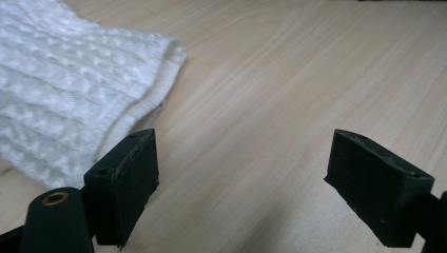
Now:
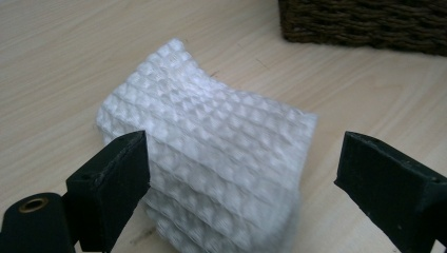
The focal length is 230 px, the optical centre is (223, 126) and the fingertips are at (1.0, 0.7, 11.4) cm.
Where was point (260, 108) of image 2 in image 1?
[121, 35]
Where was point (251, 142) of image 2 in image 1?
[101, 62]
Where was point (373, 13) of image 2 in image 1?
out of view
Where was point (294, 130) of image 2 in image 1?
[148, 48]
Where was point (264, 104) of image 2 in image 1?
[127, 34]
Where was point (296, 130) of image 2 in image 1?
[150, 48]
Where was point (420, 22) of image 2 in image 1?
out of view
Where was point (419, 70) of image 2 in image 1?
[297, 8]
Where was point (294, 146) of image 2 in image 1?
[149, 63]
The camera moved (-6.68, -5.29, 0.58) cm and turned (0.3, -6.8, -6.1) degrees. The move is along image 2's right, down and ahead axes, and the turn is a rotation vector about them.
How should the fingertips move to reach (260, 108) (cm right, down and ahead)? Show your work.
In image 1: (121, 35)
Lens distortion: small
Without the rotation = (121, 35) rotated by (-0.3, 6.8, 6.1) degrees = (162, 32)
Parallax in x = 162 - 260 = -98 px
Pixels from centre = 162 - 223 = -61 px
Depth = (focal length * move right - pixels from centre * move ahead) / parallax = (230 * (-6.68) - (-61) * 0.58) / (-98) = (-1536.4 - (-35.38)) / (-98) = -1501.02 / (-98) = 15.3 cm
Right of the camera = (x - centre x) * depth / focal length = (260 - 223) * 15.3 / 230 = 2.5 cm
Down from the camera = (y - centre y) * depth / focal length = (108 - 126) * 15.3 / 230 = -1.2 cm
From the fingertips = (right, down, depth) - fingertips = (2.5, -1.2, 15.3) - (1.0, 0.7, 11.4) = (1.5, -1.9, 3.9) cm
Would the fingertips close on that exact spot? no
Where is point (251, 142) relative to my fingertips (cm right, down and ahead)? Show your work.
In image 1: (101, 62)
Lens distortion: small
Without the rotation = (101, 62) rotated by (-0.3, 6.8, 6.1) degrees = (141, 56)
Parallax in x = 141 - 251 = -110 px
Pixels from centre = 141 - 223 = -82 px
Depth = (focal length * move right - pixels from centre * move ahead) / parallax = (230 * (-6.68) - (-82) * 0.58) / (-110) = (-1536.4 - (-47.56)) / (-110) = -1488.84 / (-110) = 13.5 cm
Right of the camera = (x - centre x) * depth / focal length = (251 - 223) * 13.5 / 230 = 1.6 cm
Down from the camera = (y - centre y) * depth / focal length = (142 - 126) * 13.5 / 230 = 0.9 cm
From the fingertips = (right, down, depth) - fingertips = (1.6, 0.9, 13.5) - (1.0, 0.7, 11.4) = (0.6, 0.2, 2.1) cm
Would the fingertips close on that exact spot? no
